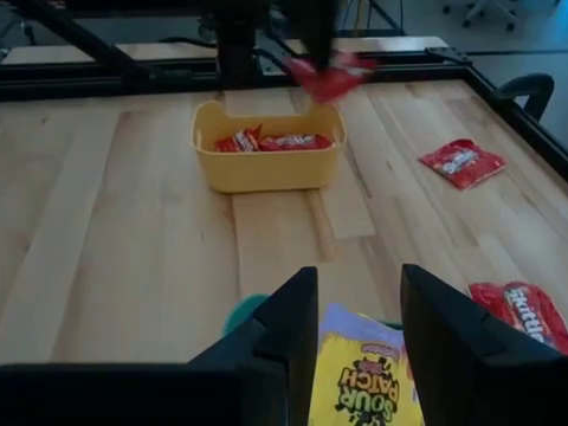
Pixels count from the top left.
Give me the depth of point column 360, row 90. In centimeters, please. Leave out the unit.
57.6
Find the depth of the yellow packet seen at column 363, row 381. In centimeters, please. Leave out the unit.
21.3
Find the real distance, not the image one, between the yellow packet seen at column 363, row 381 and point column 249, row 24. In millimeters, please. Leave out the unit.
478
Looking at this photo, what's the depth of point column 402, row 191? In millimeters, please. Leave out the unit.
414
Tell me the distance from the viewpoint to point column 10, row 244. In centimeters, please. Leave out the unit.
36.3
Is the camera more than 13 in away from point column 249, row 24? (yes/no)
yes
